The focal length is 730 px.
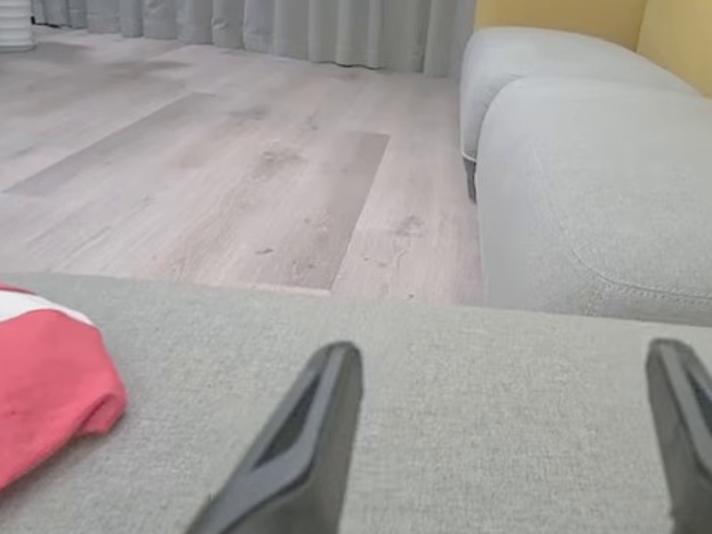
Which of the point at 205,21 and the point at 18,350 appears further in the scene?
the point at 205,21

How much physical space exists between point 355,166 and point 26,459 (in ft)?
5.88

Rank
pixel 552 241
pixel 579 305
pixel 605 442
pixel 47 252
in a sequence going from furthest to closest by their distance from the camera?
pixel 47 252
pixel 552 241
pixel 579 305
pixel 605 442

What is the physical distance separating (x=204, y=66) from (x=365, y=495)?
3143 mm

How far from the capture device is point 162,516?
0.26 m

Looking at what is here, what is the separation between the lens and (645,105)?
4.068 ft

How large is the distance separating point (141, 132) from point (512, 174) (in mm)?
1431

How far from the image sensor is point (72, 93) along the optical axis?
2.56 meters

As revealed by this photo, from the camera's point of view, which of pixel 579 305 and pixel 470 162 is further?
pixel 470 162

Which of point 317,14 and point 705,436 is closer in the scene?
point 705,436

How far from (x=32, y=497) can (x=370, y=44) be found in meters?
3.56

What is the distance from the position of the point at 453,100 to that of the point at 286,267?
1.91 meters

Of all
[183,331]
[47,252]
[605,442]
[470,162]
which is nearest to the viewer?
[605,442]

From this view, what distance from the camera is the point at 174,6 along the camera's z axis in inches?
145.71

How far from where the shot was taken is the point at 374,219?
1.66m

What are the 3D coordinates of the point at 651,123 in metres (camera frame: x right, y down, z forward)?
(0.451, -0.224, 1.078)

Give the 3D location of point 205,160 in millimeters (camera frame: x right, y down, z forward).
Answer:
(-373, -267, 1970)

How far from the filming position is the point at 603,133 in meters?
0.99

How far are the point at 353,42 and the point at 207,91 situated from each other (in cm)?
110.9

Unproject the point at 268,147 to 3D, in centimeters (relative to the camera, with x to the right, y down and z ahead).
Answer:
(-23.9, -33.5, 215.7)

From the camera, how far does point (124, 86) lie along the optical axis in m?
2.72

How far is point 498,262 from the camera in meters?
0.94

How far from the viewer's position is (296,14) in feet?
11.89
